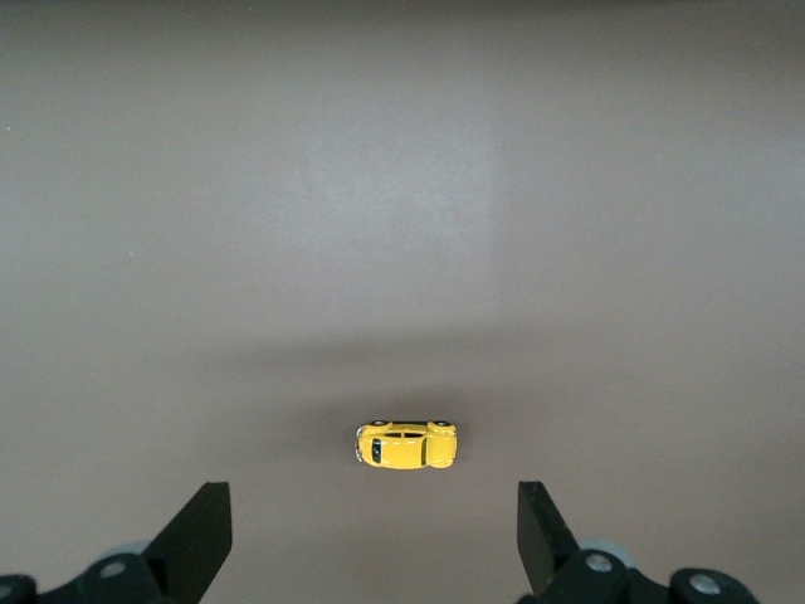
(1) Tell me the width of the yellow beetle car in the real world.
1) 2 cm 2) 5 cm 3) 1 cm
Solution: 2)
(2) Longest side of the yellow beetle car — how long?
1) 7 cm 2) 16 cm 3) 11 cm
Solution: 3)
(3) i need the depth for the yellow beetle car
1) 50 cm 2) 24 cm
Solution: 1)
